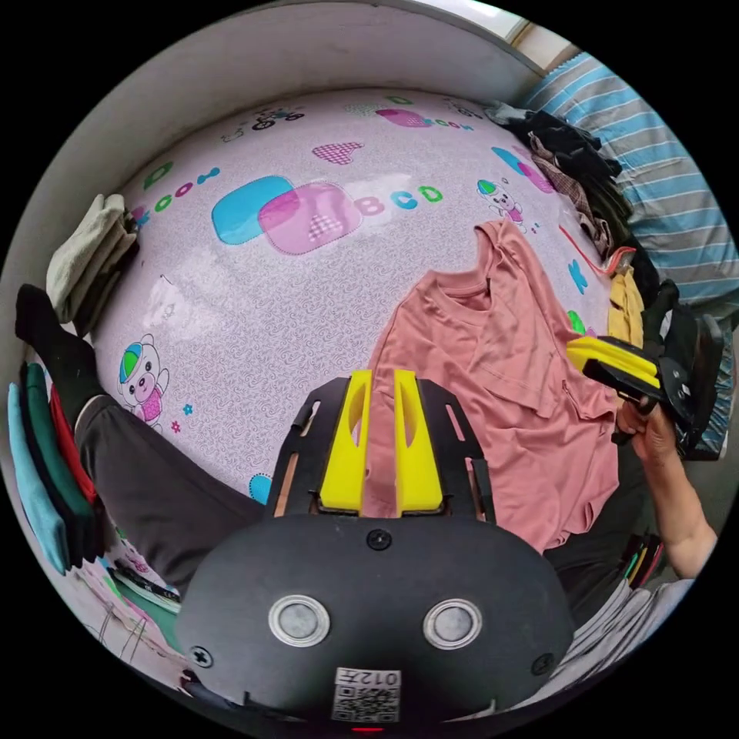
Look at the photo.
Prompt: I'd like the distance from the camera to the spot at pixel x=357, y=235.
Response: 26.2 cm

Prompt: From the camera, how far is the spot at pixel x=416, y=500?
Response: 6.2 cm

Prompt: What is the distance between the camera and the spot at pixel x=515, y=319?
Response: 28.9 cm

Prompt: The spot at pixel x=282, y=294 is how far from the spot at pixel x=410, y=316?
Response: 16.2 cm

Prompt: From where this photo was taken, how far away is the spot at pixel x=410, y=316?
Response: 26.0 cm

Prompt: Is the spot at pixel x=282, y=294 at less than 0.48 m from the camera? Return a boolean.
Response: True

